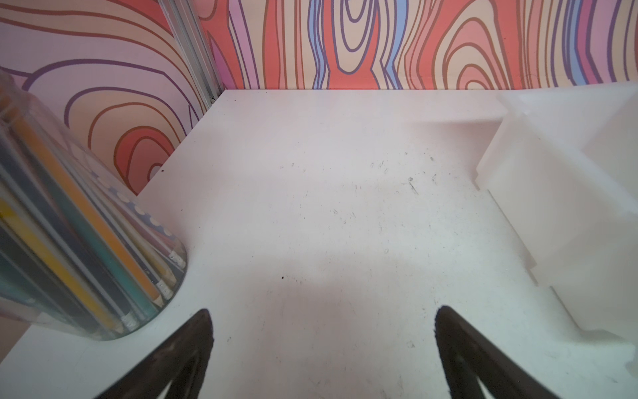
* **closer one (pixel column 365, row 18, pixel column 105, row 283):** pixel column 105, row 283
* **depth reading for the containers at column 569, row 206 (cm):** 14
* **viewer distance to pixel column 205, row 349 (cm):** 9
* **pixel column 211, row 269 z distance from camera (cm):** 19
